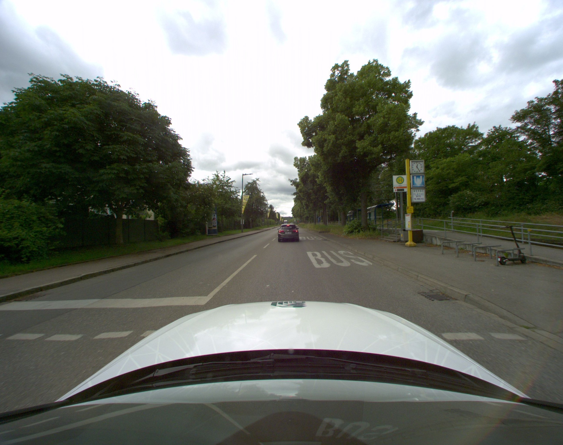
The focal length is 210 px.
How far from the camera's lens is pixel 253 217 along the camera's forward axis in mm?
55375

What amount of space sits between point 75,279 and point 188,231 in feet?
51.1

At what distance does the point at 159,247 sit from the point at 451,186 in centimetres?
3284

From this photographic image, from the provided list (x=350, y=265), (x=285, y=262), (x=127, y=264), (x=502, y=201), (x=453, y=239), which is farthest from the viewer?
(x=502, y=201)

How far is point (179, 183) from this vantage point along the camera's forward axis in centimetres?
1558

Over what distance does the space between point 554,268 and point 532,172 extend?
2061 centimetres

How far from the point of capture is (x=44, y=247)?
857 centimetres

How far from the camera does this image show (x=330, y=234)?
2361 centimetres

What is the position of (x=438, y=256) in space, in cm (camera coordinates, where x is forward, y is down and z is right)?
(829, 136, 601)

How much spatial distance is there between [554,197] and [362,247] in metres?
19.2

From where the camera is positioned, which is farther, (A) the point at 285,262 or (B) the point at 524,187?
(B) the point at 524,187

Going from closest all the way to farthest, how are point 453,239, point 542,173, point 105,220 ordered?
point 453,239
point 105,220
point 542,173

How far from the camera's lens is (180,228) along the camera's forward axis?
22.0 meters

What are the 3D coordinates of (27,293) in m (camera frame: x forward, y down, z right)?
(5.34, 1.81, -6.55)

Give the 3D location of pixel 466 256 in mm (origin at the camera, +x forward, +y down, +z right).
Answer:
(8092, 1356, 6949)

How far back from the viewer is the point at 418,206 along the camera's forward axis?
35.9 metres

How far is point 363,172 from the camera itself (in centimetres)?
1812

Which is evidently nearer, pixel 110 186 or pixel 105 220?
pixel 110 186

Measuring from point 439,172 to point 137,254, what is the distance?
34.5 metres

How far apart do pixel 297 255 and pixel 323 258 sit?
1464 mm

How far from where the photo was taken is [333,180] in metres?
19.0

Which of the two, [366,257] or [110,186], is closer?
[366,257]

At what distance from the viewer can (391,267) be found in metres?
6.86
